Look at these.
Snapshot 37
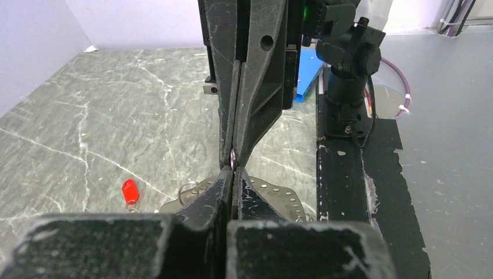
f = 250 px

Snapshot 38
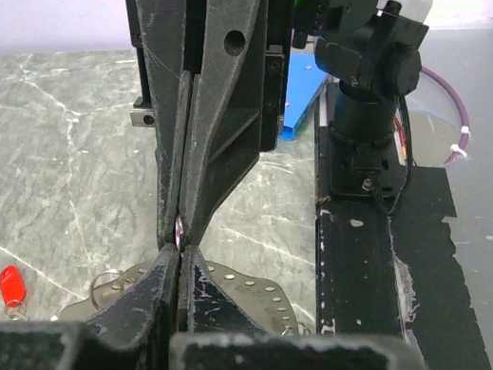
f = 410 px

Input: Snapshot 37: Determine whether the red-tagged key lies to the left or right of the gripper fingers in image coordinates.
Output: Left
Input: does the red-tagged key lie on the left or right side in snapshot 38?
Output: Left
